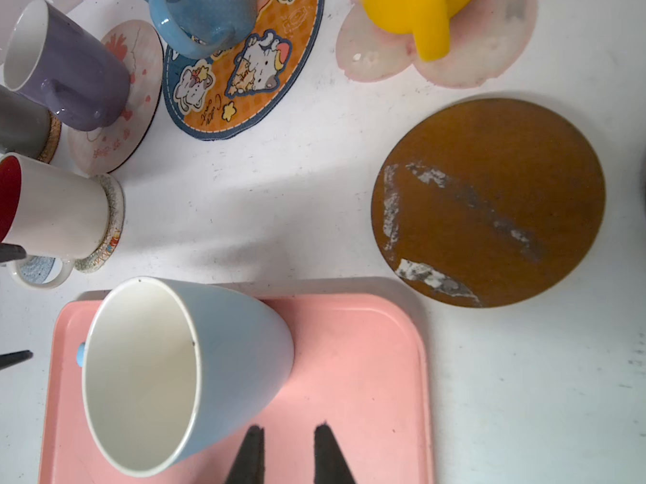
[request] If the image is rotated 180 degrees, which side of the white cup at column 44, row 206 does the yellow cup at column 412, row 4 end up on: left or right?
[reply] Left.
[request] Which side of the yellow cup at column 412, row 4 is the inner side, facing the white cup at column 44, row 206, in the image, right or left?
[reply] Left.
